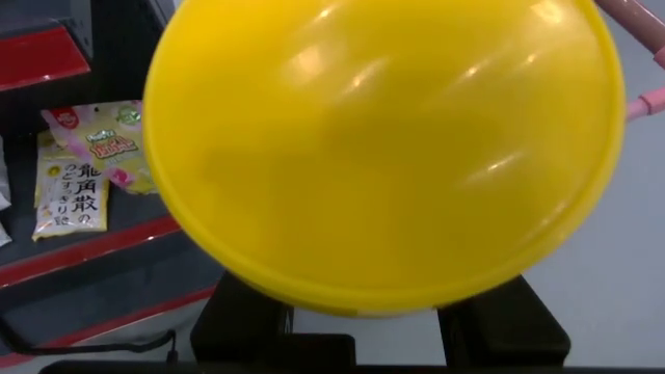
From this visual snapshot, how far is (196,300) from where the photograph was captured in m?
1.044

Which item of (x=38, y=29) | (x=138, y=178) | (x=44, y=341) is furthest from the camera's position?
(x=44, y=341)

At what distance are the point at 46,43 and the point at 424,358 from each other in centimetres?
107.7

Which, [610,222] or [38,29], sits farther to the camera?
[610,222]

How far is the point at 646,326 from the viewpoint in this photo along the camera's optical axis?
3.378 feet

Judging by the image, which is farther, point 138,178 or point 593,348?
point 593,348

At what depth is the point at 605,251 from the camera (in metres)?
1.101

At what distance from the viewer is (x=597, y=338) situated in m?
1.013

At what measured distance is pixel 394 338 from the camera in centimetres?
101.4

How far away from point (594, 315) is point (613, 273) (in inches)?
6.04

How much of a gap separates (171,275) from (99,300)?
8.08 inches

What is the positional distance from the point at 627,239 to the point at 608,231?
6.3cm

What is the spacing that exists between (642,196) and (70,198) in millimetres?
1642

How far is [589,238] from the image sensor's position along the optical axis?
1115 millimetres

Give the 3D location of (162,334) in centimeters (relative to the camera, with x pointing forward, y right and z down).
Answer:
(103.2, -50.0, 43.6)

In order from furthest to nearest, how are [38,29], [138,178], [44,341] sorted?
[44,341]
[138,178]
[38,29]

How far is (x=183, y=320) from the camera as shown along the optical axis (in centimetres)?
104.5

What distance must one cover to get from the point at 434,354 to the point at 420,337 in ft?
0.205

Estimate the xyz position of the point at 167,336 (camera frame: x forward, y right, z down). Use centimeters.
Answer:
(103.0, -48.4, 44.1)

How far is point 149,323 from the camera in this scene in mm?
1035

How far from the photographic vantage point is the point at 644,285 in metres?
1.069

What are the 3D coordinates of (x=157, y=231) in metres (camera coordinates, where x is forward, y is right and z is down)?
(0.687, -0.344, 0.085)

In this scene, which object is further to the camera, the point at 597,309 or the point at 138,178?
the point at 597,309
